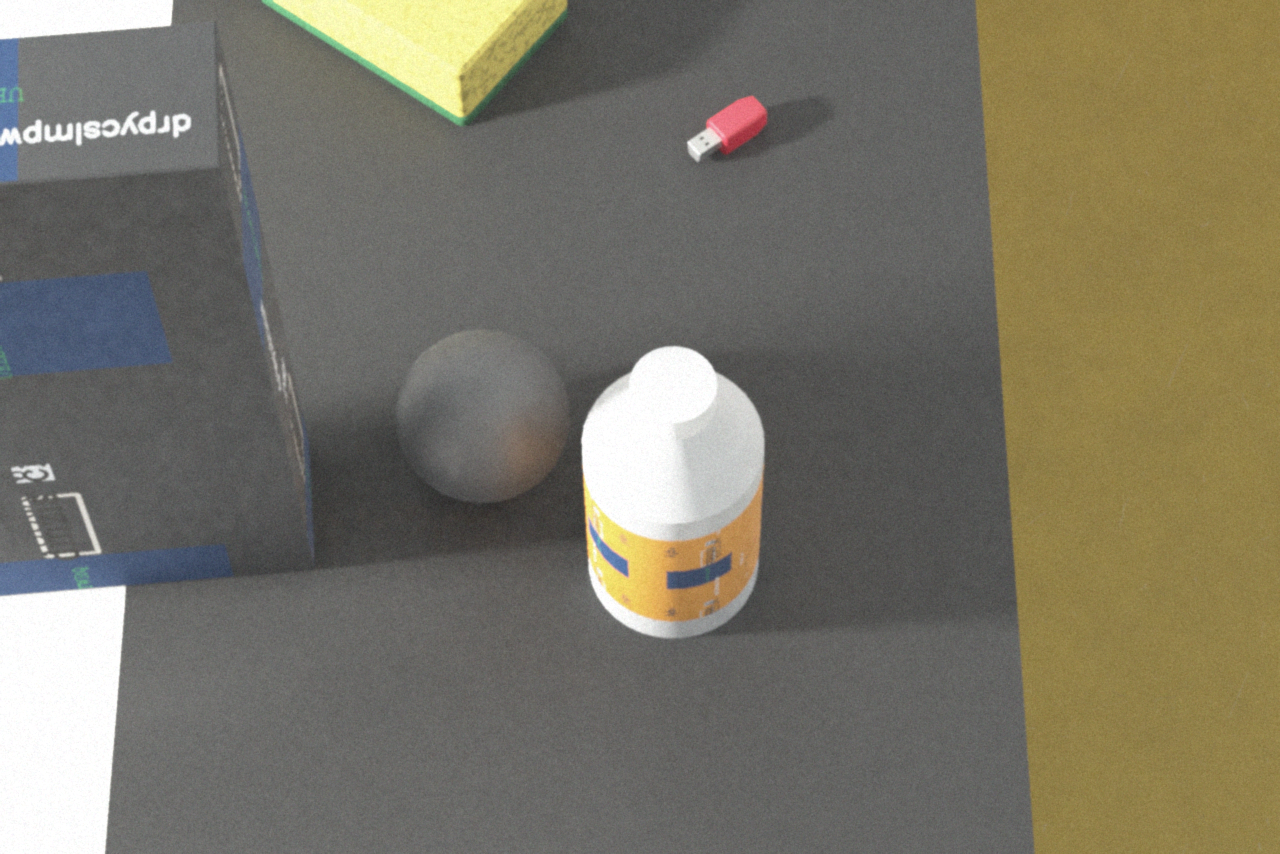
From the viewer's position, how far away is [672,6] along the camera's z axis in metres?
1.339

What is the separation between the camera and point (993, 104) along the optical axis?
2264mm

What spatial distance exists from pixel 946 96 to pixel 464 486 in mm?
283

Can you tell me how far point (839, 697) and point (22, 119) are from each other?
0.394 metres

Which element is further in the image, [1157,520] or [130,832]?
[1157,520]

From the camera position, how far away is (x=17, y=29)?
1.338 metres

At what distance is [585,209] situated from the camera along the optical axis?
1291mm

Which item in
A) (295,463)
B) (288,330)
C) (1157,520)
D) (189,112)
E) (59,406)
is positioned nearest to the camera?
(189,112)

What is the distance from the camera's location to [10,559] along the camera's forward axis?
1183mm

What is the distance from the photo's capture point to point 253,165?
4.275ft

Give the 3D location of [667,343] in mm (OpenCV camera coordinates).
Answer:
(11, -33, 1260)

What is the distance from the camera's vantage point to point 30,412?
108.7cm

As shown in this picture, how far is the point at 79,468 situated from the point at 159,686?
0.355 feet

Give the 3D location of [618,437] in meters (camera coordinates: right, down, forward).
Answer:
(-0.008, 0.004, 1.111)

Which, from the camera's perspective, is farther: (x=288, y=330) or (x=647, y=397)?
(x=288, y=330)

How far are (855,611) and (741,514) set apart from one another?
9.4 cm

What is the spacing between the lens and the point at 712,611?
1185 millimetres
